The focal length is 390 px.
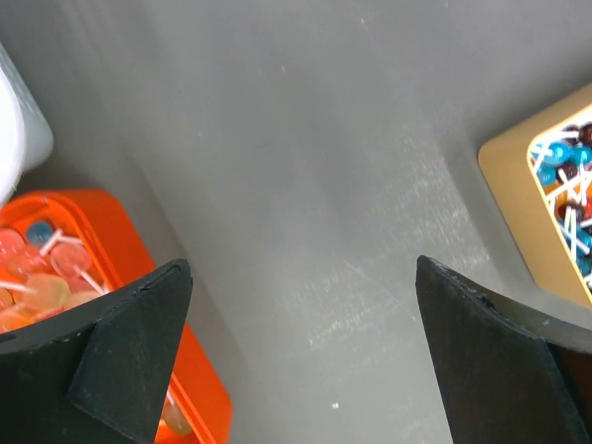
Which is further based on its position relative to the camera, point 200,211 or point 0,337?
point 200,211

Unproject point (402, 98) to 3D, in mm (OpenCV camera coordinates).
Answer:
(68, -79, 247)

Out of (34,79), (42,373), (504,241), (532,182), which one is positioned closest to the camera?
(42,373)

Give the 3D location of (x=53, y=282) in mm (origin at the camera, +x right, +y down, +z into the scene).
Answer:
(-144, 36, 229)

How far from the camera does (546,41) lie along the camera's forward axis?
0.816 feet

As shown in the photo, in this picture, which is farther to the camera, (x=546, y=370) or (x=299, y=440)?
(x=299, y=440)

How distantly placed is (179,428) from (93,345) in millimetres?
205

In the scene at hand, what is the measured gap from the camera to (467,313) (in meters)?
0.101

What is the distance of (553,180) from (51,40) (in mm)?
322

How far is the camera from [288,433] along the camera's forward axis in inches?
10.52

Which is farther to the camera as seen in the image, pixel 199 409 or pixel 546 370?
pixel 199 409

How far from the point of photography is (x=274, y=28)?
0.236 metres

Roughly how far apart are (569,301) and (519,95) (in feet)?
0.486

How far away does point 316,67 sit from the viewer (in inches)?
9.47

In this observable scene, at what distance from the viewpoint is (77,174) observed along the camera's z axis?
238 millimetres

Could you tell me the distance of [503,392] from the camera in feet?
0.276

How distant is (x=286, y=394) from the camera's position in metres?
0.264

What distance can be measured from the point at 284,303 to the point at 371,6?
0.646ft

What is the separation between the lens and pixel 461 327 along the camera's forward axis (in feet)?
0.345

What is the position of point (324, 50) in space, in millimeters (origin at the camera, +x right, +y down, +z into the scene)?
(18, -107, 240)

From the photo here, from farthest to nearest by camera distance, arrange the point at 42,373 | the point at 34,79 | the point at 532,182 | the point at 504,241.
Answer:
the point at 504,241, the point at 34,79, the point at 532,182, the point at 42,373

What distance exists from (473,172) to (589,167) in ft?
0.239

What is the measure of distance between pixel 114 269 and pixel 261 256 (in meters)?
0.090
